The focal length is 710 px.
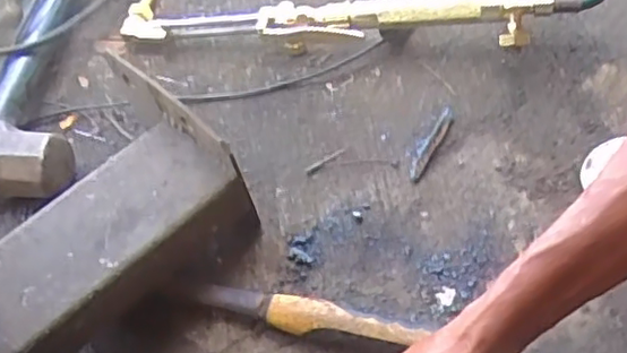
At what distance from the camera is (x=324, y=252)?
0.621 meters

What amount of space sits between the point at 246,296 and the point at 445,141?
23.3 centimetres

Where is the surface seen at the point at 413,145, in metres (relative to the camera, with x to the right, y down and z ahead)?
(0.095, -0.029, 0.662)

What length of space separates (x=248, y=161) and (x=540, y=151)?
272 millimetres

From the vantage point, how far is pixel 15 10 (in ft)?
2.679

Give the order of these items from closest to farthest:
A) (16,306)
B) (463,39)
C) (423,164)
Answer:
(16,306) → (423,164) → (463,39)

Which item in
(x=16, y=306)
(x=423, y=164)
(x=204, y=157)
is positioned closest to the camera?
(x=16, y=306)

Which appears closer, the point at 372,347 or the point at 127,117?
the point at 372,347

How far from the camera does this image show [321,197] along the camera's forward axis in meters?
0.651

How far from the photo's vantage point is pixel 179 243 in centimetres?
56.8

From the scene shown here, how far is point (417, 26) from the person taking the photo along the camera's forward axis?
708 millimetres

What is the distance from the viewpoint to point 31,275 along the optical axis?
539 millimetres

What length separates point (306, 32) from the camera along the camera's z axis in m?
0.692

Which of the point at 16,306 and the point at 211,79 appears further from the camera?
the point at 211,79

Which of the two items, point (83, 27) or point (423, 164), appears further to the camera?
point (83, 27)

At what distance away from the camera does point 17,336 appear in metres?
0.515

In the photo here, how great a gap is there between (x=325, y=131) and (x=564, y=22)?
26.4 cm

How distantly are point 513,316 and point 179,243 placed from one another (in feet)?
0.907

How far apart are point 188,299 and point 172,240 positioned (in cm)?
7.0

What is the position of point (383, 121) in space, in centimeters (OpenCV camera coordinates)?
(6.8, -5.2, 68.1)

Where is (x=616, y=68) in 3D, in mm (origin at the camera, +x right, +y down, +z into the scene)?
(296, -106, 675)

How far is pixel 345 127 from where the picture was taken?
0.687m

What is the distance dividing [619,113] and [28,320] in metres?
0.535
